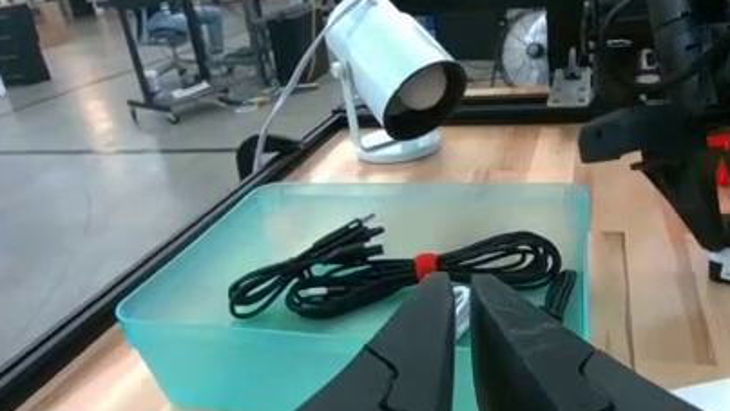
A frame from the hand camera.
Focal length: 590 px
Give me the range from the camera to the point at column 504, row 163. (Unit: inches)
27.2 in
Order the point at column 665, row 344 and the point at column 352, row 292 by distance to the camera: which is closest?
the point at column 665, row 344
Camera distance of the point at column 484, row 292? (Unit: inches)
3.8 in
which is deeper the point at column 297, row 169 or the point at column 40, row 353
the point at column 297, row 169
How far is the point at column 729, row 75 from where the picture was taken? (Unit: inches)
13.8 in
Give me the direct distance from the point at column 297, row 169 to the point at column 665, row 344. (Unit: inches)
19.6 in
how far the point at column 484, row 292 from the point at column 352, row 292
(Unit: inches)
13.9 in
